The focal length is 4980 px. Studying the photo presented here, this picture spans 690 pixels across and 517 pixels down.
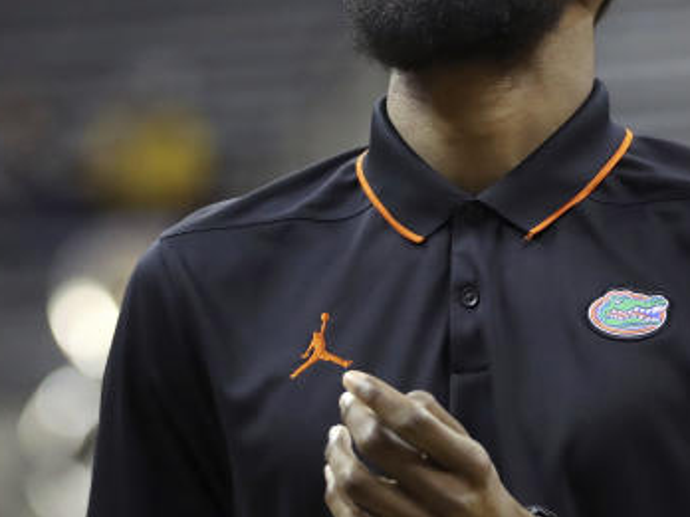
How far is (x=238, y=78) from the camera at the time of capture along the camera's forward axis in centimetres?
3551

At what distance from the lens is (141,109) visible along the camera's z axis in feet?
103

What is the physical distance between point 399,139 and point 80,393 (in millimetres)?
20733

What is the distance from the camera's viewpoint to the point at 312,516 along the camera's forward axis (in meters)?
4.43

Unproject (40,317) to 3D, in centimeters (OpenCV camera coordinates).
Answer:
(-194, 38, 3183)

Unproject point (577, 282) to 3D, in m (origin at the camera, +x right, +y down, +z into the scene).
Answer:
(0.21, 0.02, 4.53)

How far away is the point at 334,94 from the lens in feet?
113

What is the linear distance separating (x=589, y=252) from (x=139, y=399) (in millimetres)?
473

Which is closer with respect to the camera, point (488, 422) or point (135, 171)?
point (488, 422)

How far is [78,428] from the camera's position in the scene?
2516 cm

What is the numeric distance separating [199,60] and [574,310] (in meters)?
31.4

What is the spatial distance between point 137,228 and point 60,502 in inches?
74.9

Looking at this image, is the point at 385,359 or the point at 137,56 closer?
the point at 385,359

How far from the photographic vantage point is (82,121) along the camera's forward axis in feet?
112

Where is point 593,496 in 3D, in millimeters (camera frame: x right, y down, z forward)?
(218, 209, 4357)

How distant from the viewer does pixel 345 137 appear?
33.6 metres

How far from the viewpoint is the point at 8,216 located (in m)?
30.8

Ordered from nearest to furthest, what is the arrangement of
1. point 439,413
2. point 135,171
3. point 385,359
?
point 439,413, point 385,359, point 135,171

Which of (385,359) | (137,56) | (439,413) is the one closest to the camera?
(439,413)

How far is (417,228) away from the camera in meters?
4.68

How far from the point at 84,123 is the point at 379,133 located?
2902cm

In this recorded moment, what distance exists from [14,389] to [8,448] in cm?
122
